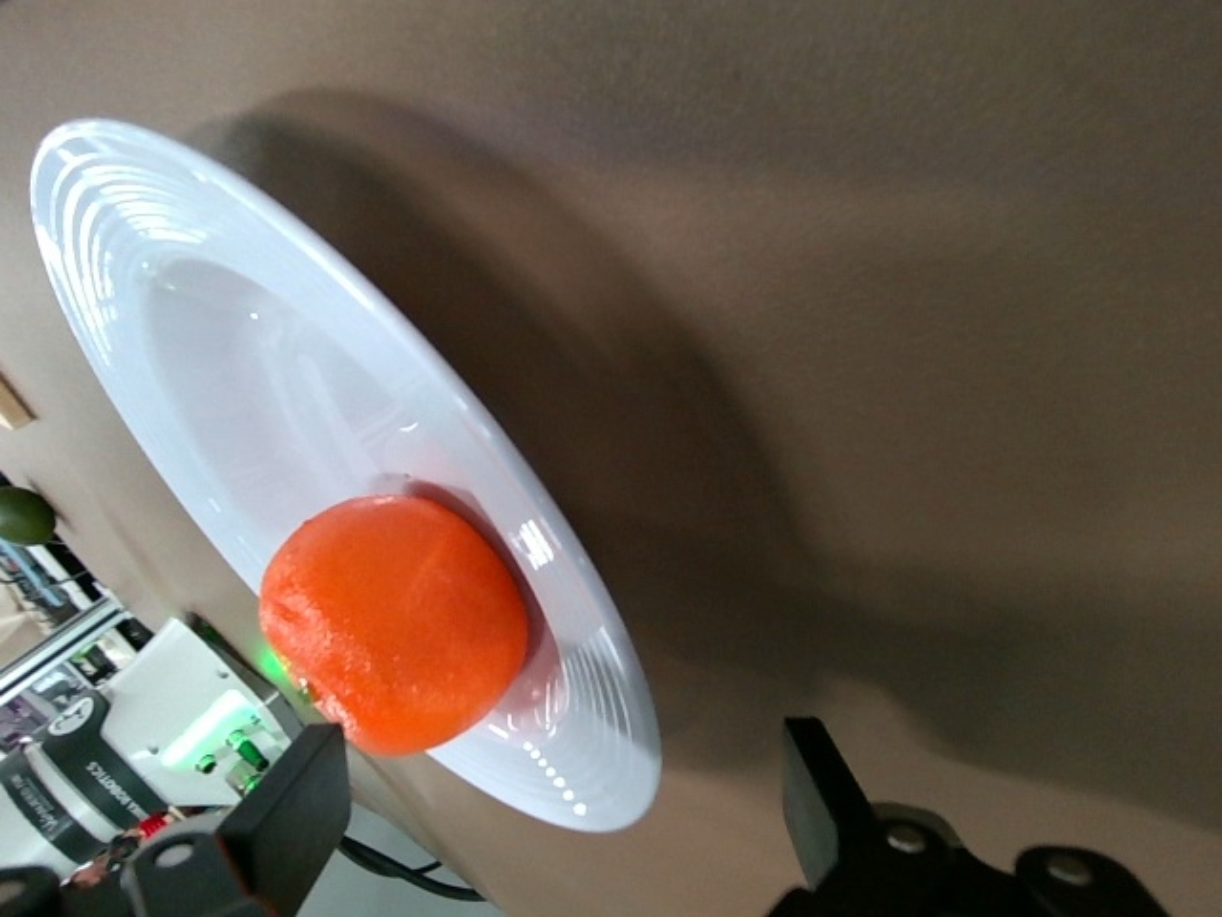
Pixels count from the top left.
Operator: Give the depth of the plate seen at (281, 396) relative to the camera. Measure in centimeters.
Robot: The camera is 21.9 cm from the plate seen at (281, 396).
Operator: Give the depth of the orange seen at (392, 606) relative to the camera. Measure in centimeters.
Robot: The camera is 17.6 cm from the orange seen at (392, 606).
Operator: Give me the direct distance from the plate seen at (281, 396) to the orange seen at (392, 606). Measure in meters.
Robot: Around 0.083 m.
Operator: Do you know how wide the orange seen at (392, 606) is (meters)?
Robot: Probably around 0.057 m.
